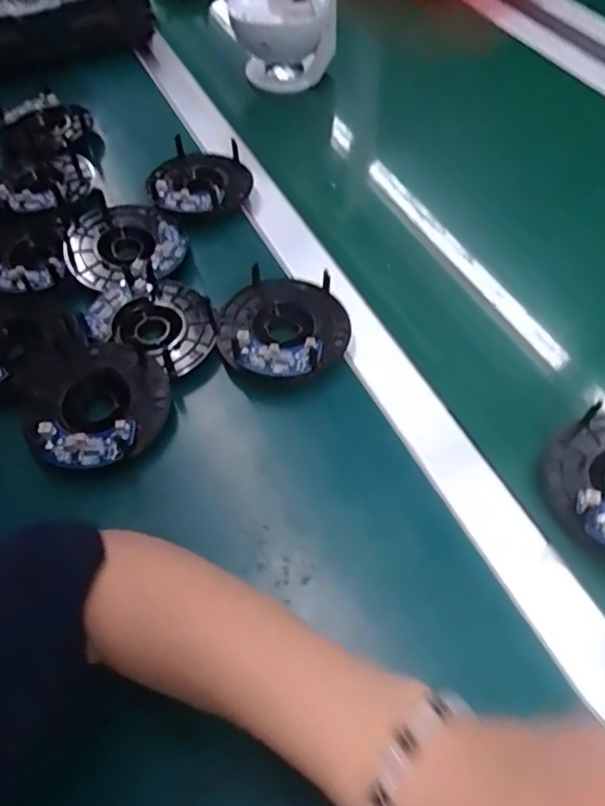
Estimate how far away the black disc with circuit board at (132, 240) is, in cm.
52.4
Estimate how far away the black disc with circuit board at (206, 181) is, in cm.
57.6
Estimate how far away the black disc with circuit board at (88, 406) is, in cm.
43.0
